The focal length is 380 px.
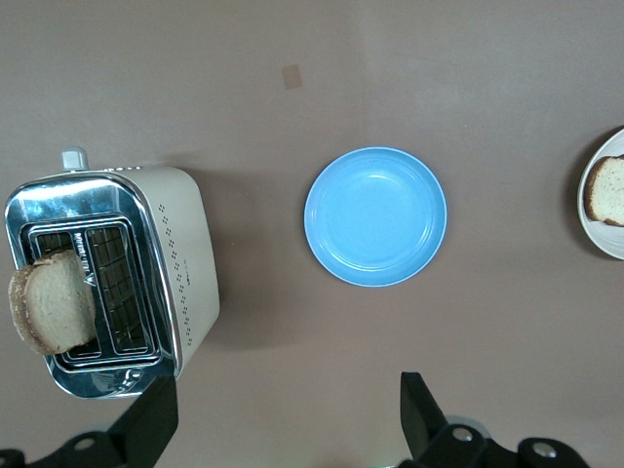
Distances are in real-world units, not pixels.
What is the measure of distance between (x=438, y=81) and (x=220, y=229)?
14.54 inches

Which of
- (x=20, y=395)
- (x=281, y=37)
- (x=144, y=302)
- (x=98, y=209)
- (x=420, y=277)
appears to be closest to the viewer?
(x=98, y=209)

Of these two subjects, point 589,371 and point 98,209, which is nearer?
point 98,209

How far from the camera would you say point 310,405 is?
619 millimetres

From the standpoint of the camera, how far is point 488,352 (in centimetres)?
59.2

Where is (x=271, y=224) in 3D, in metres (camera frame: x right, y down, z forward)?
(-0.064, -0.020, 0.556)

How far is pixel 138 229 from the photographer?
376 millimetres

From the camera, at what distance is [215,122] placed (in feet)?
1.729

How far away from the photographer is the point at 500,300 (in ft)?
1.881

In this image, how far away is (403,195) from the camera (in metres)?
0.535

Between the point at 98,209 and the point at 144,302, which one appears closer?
the point at 98,209

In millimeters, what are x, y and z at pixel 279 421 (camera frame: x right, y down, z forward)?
(-60, 306, 627)

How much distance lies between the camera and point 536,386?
1.978 ft

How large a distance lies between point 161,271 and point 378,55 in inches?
15.32

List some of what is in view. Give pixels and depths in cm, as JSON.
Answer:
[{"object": "toaster", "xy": [176, 263], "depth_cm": 42.0}]

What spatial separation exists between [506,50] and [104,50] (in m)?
0.542

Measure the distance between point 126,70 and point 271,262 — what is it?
13.17 inches

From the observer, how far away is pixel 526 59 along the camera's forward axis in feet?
1.647
